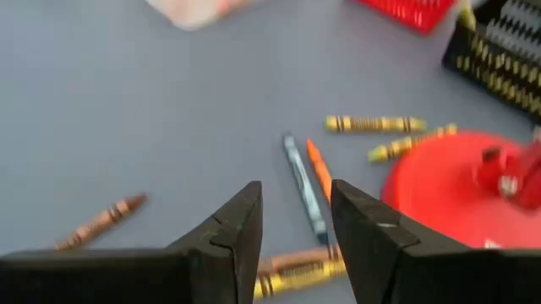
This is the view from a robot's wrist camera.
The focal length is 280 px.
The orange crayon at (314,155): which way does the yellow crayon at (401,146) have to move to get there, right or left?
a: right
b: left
b
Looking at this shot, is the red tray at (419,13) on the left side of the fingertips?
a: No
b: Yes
a
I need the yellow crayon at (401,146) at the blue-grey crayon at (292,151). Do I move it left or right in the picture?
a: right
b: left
b
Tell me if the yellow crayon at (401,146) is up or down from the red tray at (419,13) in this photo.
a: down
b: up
a
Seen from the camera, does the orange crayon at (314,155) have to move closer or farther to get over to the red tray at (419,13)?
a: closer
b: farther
b
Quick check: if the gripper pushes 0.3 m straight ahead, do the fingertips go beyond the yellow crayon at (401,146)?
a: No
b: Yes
b
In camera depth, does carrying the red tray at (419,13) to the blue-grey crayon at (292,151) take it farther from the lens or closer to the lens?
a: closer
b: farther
a
